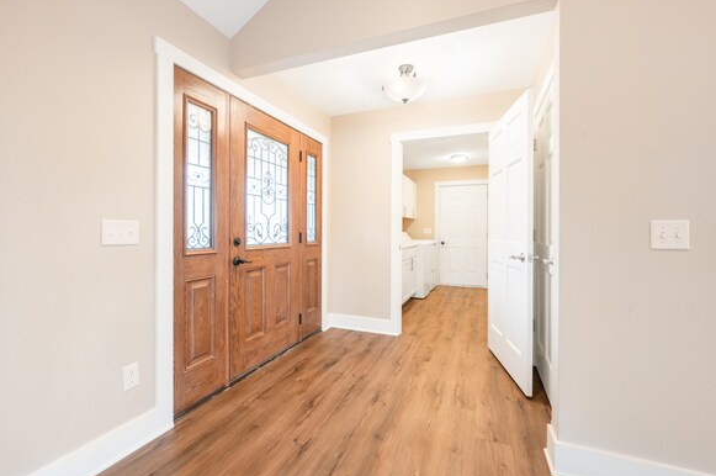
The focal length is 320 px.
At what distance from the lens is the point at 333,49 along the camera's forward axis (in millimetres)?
1910

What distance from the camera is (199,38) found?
1975 millimetres

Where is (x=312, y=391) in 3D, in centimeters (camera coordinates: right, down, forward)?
(-33, 108, 230)

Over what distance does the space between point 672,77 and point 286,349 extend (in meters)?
3.12

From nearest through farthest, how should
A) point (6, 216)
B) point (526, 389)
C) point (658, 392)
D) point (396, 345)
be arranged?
point (6, 216) < point (658, 392) < point (526, 389) < point (396, 345)

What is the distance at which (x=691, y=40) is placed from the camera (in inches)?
52.9

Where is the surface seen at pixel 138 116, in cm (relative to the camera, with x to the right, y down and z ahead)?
(-116, -64, 165)

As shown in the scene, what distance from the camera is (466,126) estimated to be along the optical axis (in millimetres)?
3178

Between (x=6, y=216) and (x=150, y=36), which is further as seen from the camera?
(x=150, y=36)

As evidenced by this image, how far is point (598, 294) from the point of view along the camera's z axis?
58.4 inches

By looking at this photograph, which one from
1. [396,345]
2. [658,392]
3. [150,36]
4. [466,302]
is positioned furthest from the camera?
[466,302]

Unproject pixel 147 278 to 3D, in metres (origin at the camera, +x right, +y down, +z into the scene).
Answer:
(-1.15, 0.22, 1.73)

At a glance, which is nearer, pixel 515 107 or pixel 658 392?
pixel 658 392

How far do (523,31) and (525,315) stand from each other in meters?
1.93

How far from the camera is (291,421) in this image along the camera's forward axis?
1940mm

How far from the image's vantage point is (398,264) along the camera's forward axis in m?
3.58

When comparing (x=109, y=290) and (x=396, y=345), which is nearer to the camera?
(x=109, y=290)

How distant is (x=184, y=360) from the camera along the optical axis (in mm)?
1956

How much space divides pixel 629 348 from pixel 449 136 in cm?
239

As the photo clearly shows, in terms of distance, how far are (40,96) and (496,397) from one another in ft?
9.74

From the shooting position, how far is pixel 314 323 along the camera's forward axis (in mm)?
3510

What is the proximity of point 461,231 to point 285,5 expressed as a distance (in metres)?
5.42

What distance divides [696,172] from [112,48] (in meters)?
2.70
